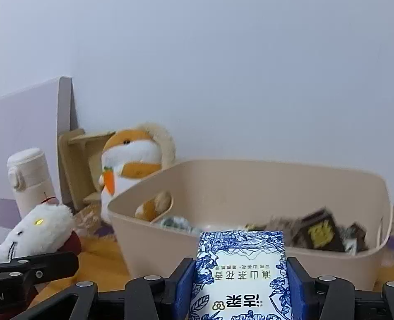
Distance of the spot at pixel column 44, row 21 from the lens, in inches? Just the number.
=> 27.0
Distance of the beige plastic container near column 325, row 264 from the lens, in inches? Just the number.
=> 7.9
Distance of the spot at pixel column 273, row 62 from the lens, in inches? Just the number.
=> 20.3
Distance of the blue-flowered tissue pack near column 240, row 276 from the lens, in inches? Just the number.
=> 4.9
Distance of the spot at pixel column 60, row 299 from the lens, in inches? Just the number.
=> 3.2
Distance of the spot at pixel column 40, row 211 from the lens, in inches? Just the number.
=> 8.3
